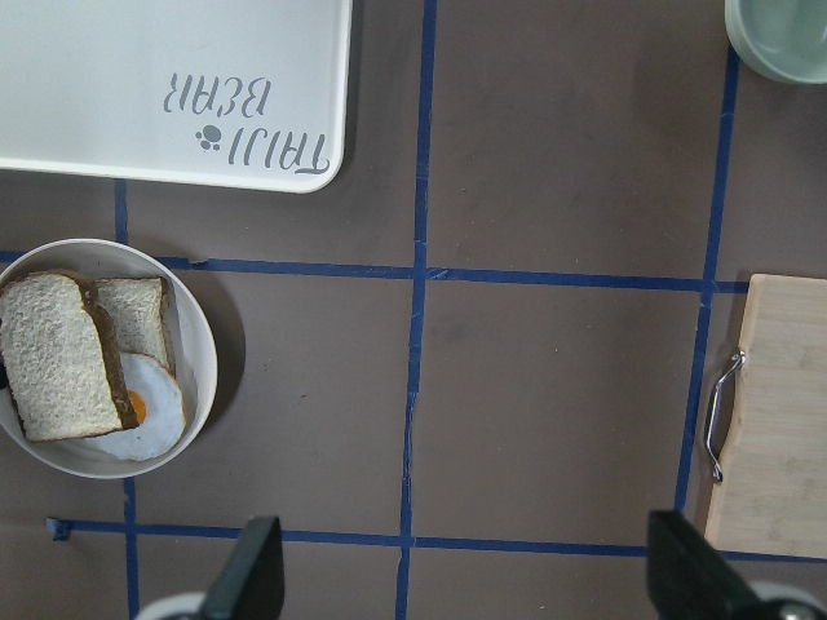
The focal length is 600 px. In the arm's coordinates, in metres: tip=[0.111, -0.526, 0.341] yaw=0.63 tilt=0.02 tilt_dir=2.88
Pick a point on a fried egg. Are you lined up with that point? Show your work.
Fried egg: at (153, 390)
Spot straight below the gripper: (436, 338)
Gap right in the picture: about -0.231 m
Gap up in the picture: about -0.036 m
Picture right, in the arm's axes = (cos(yaw), sin(yaw)) = (cos(0.63), sin(0.63)) = (0.808, 0.589)
Picture up, in the arm's axes = (-sin(yaw), cos(yaw)) = (-0.589, 0.808)
Move = gap right * picture right + gap up * picture up = -0.231 * (0.808, 0.589) + (-0.036) * (-0.589, 0.808) = (-0.165, -0.165) m
Target = tip + move = (0.111, -0.526) + (-0.165, -0.165) = (-0.054, -0.691) m
Length of the move = sqrt((-0.165)^2 + (-0.165)^2) = 0.233 m
Lined up (within 0.02 m)? 0.233 >= 0.02, so no
